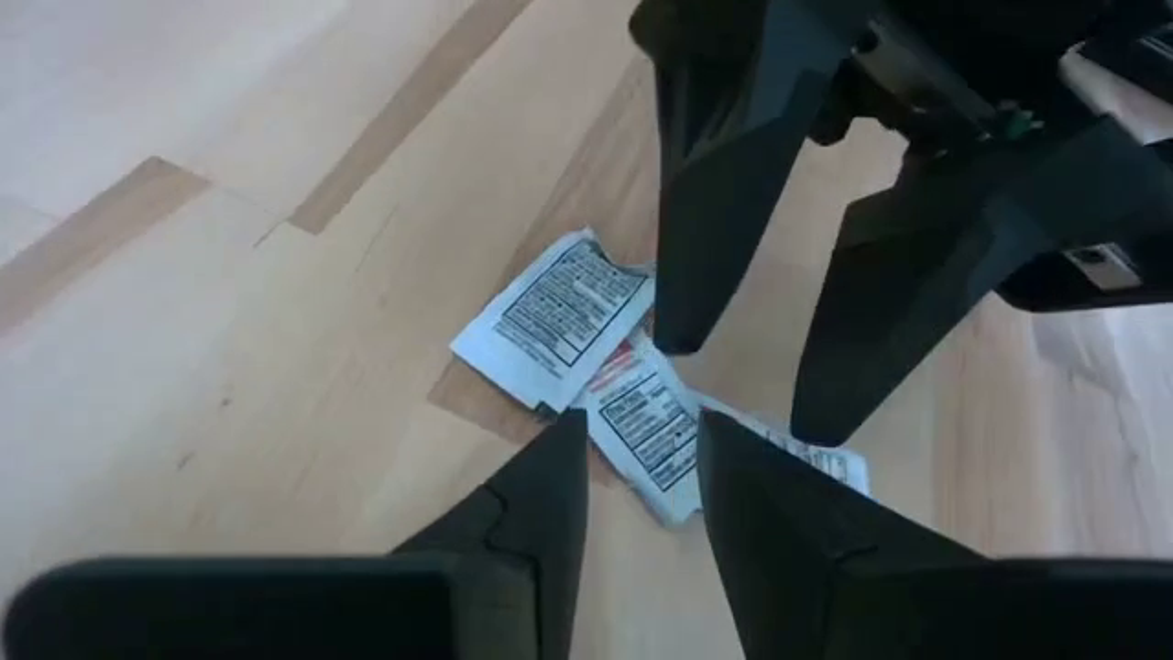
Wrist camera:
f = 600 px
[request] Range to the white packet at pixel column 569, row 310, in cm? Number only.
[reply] 15.0
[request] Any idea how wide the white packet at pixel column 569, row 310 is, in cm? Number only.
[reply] 3.0
